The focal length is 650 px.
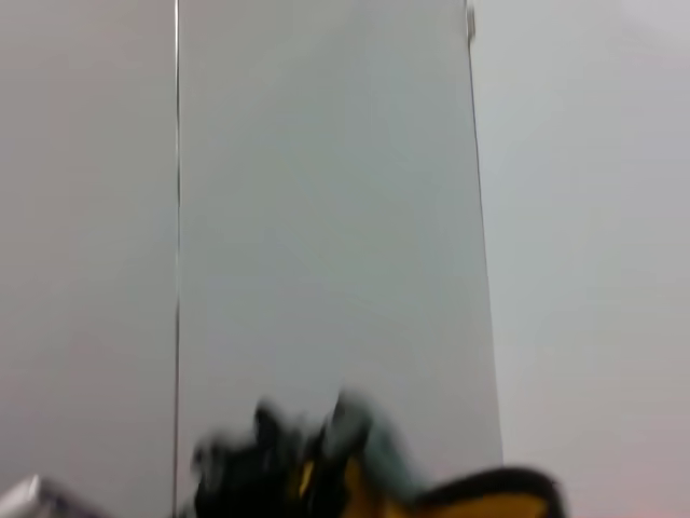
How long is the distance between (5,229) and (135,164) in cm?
13.1

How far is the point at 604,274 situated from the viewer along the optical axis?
2.032ft

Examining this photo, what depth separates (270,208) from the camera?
2.285ft

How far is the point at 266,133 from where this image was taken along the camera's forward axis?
0.705m

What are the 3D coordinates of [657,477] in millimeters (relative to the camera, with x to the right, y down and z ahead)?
(268, 191, 579)

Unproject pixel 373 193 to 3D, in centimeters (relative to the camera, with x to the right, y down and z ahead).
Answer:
(2.4, -7.6, 74.4)

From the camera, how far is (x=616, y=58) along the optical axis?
610mm

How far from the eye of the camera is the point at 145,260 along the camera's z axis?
64.6 centimetres

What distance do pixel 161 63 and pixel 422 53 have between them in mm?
306

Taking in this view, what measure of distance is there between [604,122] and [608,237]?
4.30 inches

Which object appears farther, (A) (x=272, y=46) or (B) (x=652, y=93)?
(A) (x=272, y=46)

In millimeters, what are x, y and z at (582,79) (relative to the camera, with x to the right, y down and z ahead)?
(226, -178, 646)

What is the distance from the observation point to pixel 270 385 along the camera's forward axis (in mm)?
679

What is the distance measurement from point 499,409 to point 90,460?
1.481 ft

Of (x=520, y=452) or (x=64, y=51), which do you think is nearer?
(x=64, y=51)

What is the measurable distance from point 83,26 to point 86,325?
0.293 meters

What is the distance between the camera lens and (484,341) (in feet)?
2.539

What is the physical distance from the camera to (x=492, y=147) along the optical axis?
771 mm

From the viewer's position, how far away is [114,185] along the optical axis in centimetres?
64.3

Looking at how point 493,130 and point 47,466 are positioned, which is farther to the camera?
point 493,130

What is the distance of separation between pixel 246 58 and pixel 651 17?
0.397 metres
